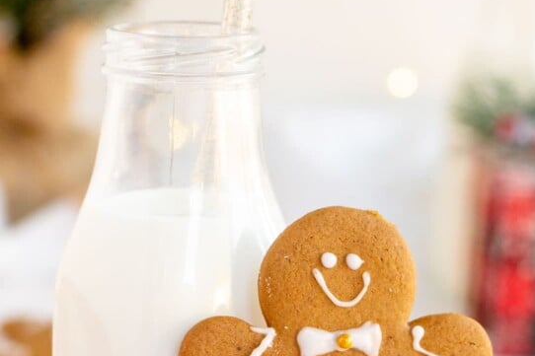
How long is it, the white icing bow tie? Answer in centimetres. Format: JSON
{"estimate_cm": 2.0}
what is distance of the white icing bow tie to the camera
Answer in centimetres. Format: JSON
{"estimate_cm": 45.3}
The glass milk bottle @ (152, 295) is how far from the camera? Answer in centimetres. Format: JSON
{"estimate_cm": 45.5}
